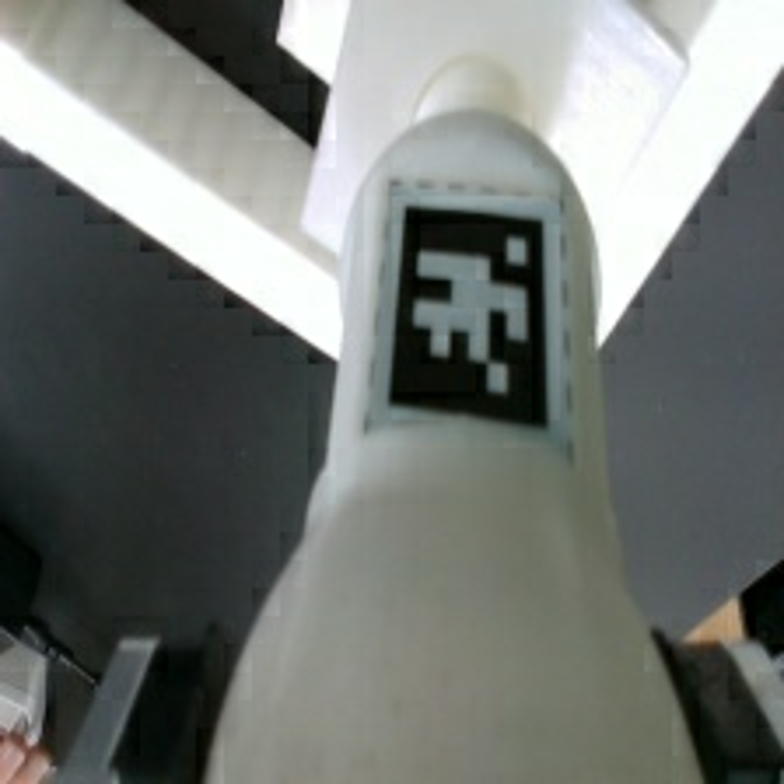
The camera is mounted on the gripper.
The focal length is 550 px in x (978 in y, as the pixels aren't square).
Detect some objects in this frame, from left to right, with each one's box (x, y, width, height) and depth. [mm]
white plastic frame: [0, 0, 343, 357], 158 mm
white plastic frame: [280, 0, 504, 340], 128 mm

